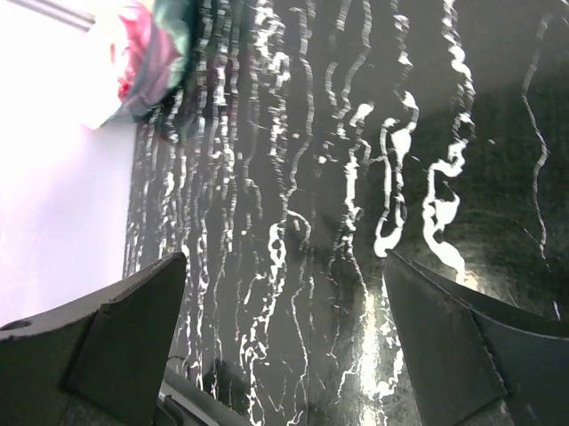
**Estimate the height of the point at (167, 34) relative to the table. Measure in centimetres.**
4.8 centimetres

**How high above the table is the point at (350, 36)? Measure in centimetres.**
0.0 centimetres

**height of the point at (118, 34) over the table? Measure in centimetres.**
10.4 centimetres

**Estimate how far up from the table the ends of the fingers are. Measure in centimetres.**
12.1 centimetres

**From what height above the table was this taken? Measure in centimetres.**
21.6 centimetres

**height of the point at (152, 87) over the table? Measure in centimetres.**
3.8 centimetres

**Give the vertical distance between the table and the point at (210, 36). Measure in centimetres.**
0.0 centimetres

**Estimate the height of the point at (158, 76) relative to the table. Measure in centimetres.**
3.6 centimetres

